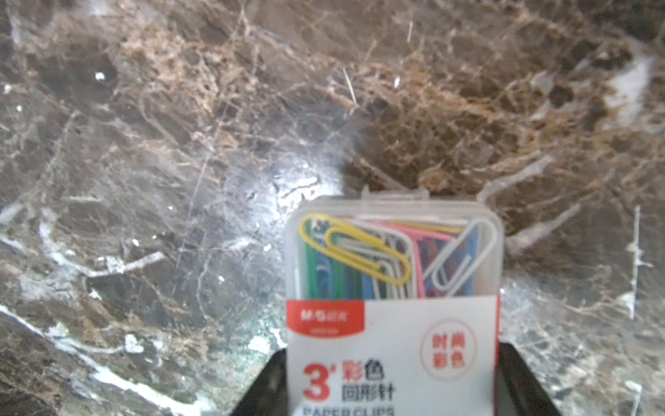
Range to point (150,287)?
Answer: approx. 159 millimetres
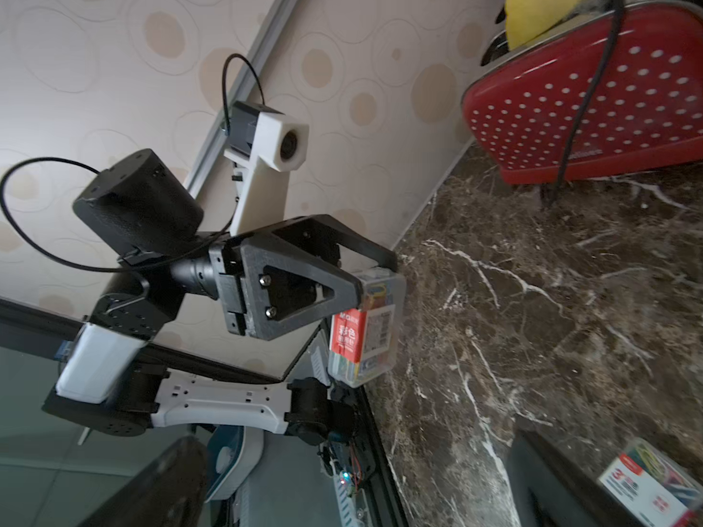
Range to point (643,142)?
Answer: approx. 346 millimetres
